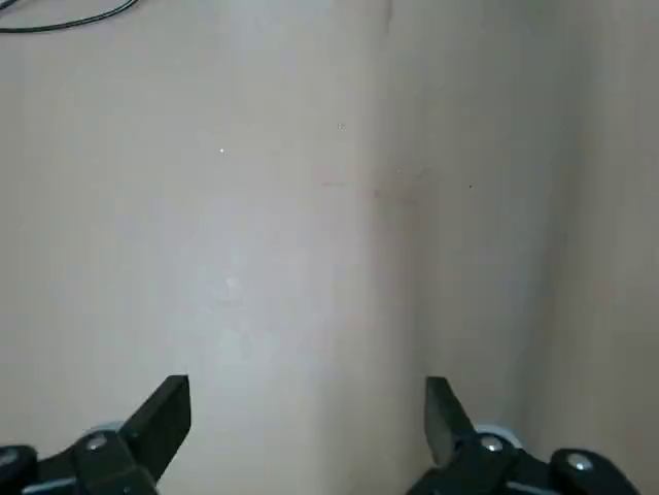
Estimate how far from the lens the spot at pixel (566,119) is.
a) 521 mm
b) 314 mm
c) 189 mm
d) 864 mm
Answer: a
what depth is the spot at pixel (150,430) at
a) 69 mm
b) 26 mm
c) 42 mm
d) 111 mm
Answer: d
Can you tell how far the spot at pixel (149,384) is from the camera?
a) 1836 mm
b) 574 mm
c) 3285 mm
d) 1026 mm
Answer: b
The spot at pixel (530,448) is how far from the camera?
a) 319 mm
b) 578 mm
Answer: b
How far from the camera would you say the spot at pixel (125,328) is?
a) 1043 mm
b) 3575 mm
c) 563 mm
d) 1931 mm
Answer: c
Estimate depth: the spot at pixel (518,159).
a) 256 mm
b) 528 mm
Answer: b
